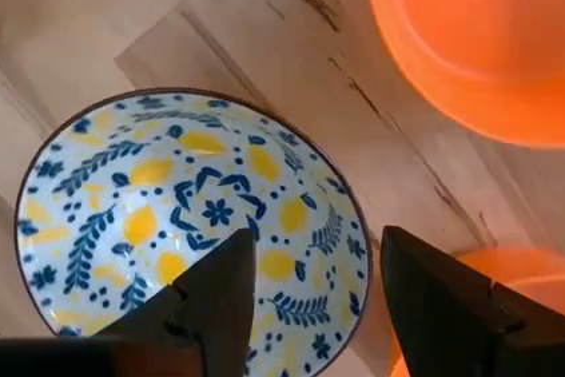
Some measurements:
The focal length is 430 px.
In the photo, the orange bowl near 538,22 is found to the right of the gripper.
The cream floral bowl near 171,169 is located 9.4cm from the end effector's fingertips.
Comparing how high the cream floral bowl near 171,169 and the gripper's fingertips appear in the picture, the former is higher.
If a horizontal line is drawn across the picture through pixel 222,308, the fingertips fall above it.
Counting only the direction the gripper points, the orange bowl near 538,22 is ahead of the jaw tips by 7.5cm.
